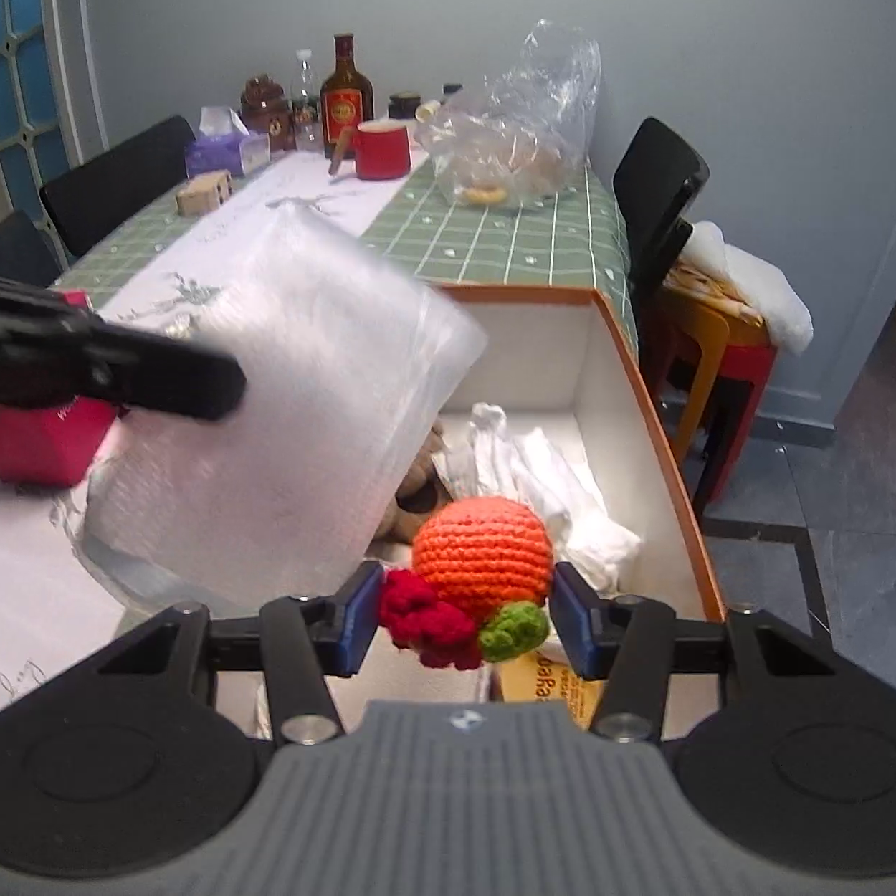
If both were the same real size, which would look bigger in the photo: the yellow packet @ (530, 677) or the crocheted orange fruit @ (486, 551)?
the crocheted orange fruit
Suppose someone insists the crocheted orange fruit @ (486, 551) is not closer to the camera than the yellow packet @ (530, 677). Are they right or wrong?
wrong
